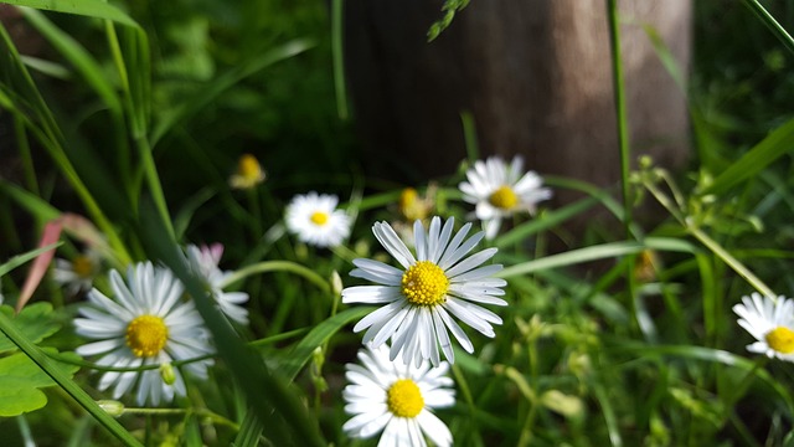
the blade of grass @ column 593, row 255 depth (from camera) = 0.230 meters.
closest to lens, the green leaf @ column 225, row 85 or the yellow pollen disc @ column 424, row 283 = The yellow pollen disc.
camera proximity the daisy flower @ column 427, row 292 vs the thin green stalk @ column 709, row 241 = The daisy flower.
the spot at pixel column 508, row 132 depth from viewpoint = 0.311 meters.
distant one of the spot at pixel column 634, row 65, the spot at pixel column 147, row 350 = The spot at pixel column 634, row 65.
camera range to the spot at pixel column 773, row 275 = 0.309 meters.
3D distance between the thin green stalk @ column 709, row 241 and the daisy flower @ column 427, row 292 = 0.069 meters.
